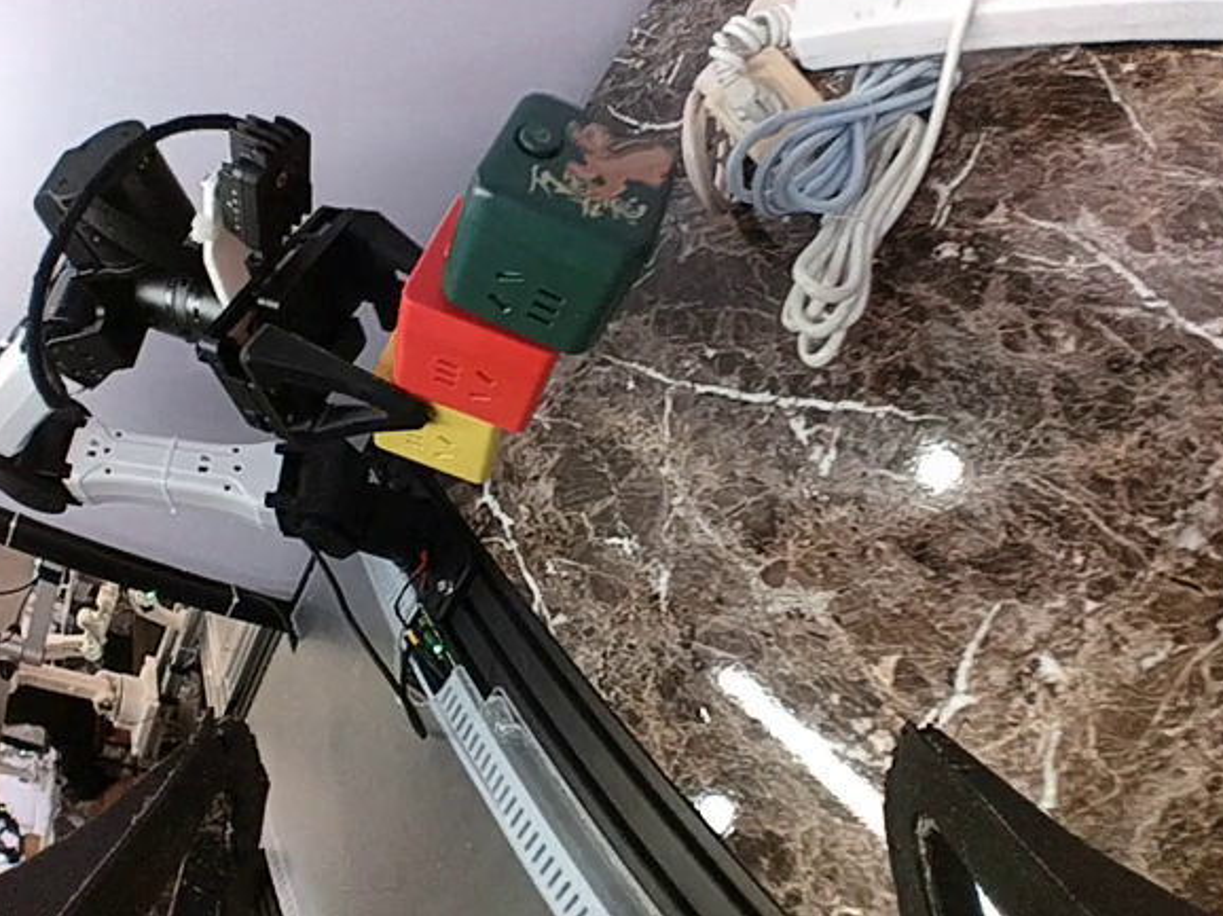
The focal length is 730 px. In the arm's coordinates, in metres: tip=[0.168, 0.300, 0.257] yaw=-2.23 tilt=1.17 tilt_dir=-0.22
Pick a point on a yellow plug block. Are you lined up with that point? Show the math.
Yellow plug block: at (462, 447)
Spot straight below the gripper: (1015, 753)
Offset right in the image ≈ -0.155 m
Offset up in the image ≈ 0.141 m
Image right, in the arm's axes = (cos(yaw), sin(yaw)) = (cos(-2.23), sin(-2.23)) = (-0.612, -0.790)
Image up, in the arm's axes = (-sin(yaw), cos(yaw)) = (0.790, -0.612)
Move = offset right × image right + offset up × image up = -0.155 × (-0.612, -0.790) + 0.141 × (0.790, -0.612) = (0.206, 0.036) m
New position = tip + move = (0.168, 0.300) + (0.206, 0.036) = (0.374, 0.336) m
Distance to move = √(0.206² + 0.036²) = 0.209 m
Lined up (within 0.02 m)? 0.209 ≥ 0.02, so no
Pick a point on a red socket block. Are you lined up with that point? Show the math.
Red socket block: at (466, 367)
Spot straight below the gripper: (1015, 753)
Offset right in the image ≈ -0.108 m
Offset up in the image ≈ 0.144 m
Image right, in the arm's axes = (cos(yaw), sin(yaw)) = (cos(-2.23), sin(-2.23)) = (-0.612, -0.790)
Image up, in the arm's axes = (-sin(yaw), cos(yaw)) = (0.790, -0.612)
Move = offset right × image right + offset up × image up = -0.108 × (-0.612, -0.790) + 0.144 × (0.790, -0.612) = (0.180, -0.003) m
New position = tip + move = (0.168, 0.300) + (0.180, -0.003) = (0.348, 0.297) m
Distance to move = √(0.180² + (-0.003)²) = 0.180 m
Lined up (within 0.02 m)? 0.180 ≥ 0.02, so no
